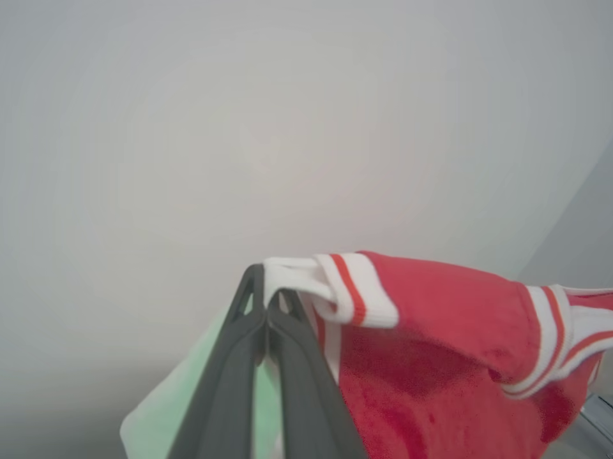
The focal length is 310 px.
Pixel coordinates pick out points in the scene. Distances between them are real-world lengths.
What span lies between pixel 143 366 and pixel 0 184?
26.9 centimetres

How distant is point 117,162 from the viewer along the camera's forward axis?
0.266 m

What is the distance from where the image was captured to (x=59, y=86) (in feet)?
0.741

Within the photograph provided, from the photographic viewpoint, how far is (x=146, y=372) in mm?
392

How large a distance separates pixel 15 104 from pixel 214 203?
0.608ft

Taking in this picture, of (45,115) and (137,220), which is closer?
(45,115)

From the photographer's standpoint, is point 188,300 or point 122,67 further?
point 188,300

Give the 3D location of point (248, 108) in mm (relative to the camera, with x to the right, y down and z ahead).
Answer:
(-54, -115, 288)

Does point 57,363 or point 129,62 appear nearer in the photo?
point 129,62

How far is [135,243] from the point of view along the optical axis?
0.308 m

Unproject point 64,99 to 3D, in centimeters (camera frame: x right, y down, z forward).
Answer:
(-19.9, -10.8, 23.1)

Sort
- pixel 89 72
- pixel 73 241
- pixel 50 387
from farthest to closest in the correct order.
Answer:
pixel 50 387, pixel 73 241, pixel 89 72

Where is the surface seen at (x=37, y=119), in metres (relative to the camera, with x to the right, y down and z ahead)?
(-0.223, -0.092, 0.229)

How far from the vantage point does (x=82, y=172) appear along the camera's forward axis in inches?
10.23

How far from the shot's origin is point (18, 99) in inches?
8.60

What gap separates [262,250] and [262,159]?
105mm

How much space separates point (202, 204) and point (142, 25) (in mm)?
163

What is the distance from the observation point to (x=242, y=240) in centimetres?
34.5

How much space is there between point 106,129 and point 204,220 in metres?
0.123

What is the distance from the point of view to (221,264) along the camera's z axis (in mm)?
351

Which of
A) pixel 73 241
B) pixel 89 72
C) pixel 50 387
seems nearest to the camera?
pixel 89 72

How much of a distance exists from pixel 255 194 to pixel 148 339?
0.227 m

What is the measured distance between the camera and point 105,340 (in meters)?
0.352
